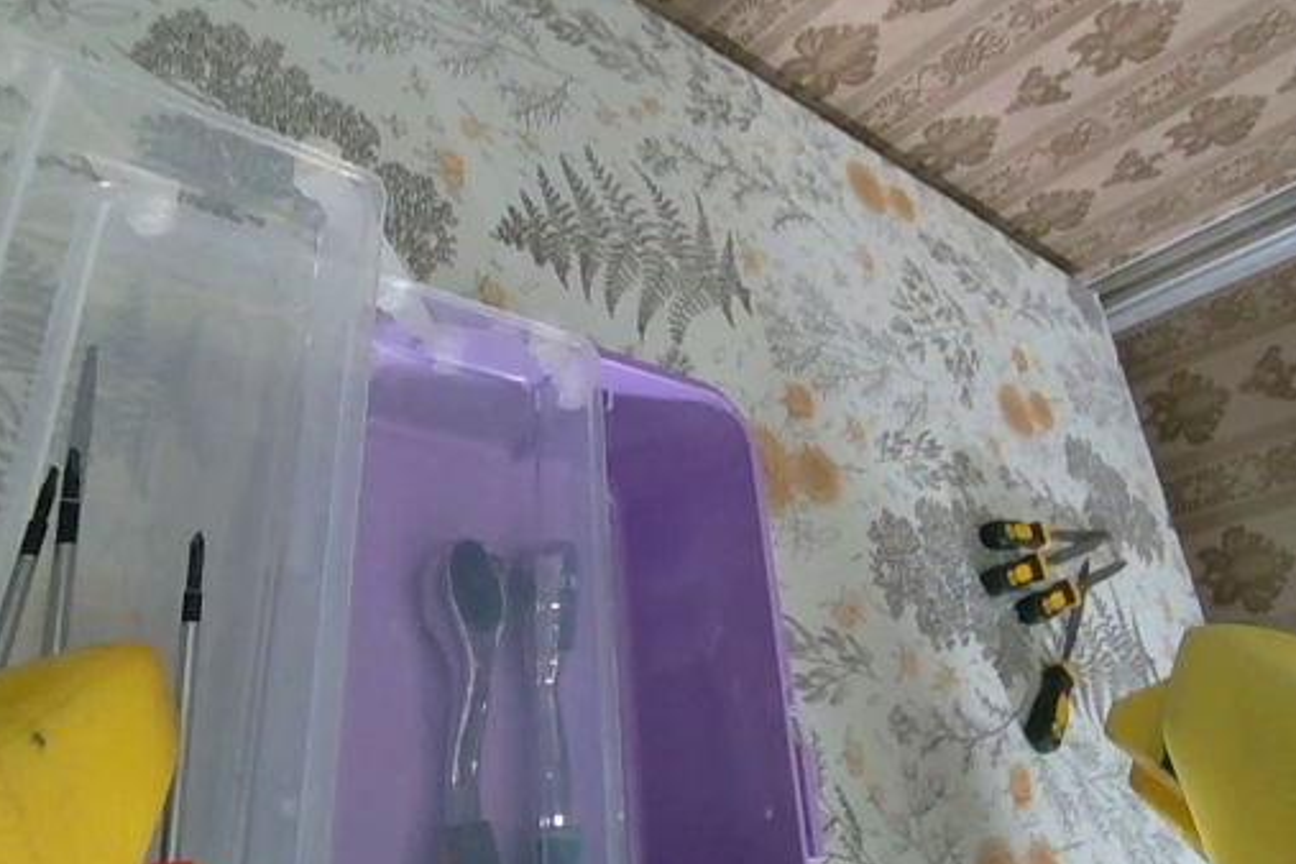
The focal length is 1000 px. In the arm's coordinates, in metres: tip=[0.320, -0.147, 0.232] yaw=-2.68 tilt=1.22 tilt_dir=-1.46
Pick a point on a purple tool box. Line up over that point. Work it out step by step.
Purple tool box: pixel (668, 778)
Spot straight below the gripper: (238, 828)
Offset right in the image: about 0.172 m
Offset up in the image: about 0.043 m
Image right, in the arm's axes = (cos(yaw), sin(yaw)) = (cos(-2.68), sin(-2.68)) = (-0.895, -0.445)
Image up, in the arm's axes = (-sin(yaw), cos(yaw)) = (0.445, -0.895)
Move = offset right * image right + offset up * image up = 0.172 * (-0.895, -0.445) + 0.043 * (0.445, -0.895) = (-0.135, -0.115) m
New position = tip + move = (0.320, -0.147) + (-0.135, -0.115) = (0.185, -0.262) m
Distance to move = sqrt((-0.135)^2 + (-0.115)^2) = 0.177 m
Lined up to begin with (within 0.02 m)? 0.177 >= 0.02, so no
